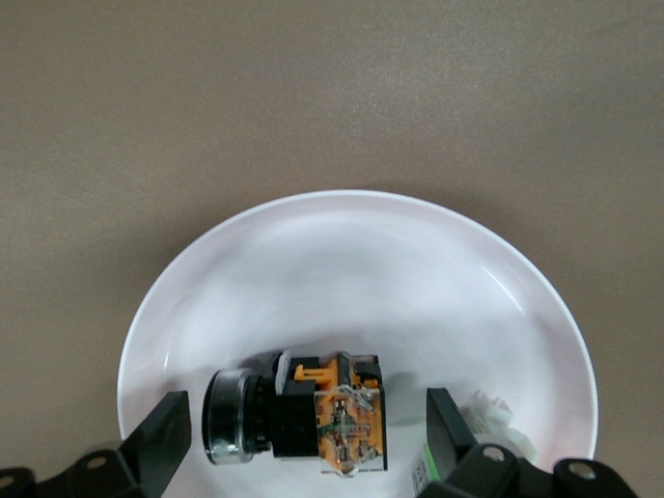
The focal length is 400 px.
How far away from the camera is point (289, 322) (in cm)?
16.4

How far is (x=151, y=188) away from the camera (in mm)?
160

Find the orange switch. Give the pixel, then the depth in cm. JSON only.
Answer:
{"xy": [301, 415], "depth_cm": 14.3}

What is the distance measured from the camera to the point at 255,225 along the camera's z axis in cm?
14.7

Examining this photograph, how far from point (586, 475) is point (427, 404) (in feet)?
0.184

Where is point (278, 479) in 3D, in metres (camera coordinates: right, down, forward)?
(-0.025, 0.103, 0.179)

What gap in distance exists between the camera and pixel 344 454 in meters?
0.144

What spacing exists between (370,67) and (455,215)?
6.3 centimetres

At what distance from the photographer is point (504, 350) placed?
0.521ft

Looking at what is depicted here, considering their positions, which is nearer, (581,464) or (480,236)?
(581,464)

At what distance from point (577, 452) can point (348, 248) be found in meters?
0.117

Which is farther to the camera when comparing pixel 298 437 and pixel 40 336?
pixel 40 336

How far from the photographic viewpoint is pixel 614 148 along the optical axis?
0.146 m

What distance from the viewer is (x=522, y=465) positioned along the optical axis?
4.02 inches

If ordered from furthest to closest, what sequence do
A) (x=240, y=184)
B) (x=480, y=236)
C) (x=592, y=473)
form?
(x=240, y=184), (x=480, y=236), (x=592, y=473)

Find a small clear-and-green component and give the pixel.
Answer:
(493, 417)

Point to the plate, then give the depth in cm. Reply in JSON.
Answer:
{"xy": [342, 270], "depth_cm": 15.7}

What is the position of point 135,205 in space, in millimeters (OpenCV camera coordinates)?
(-80, -18, 162)

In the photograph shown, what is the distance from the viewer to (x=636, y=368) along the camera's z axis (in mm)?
163

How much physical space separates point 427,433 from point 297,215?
0.092 m
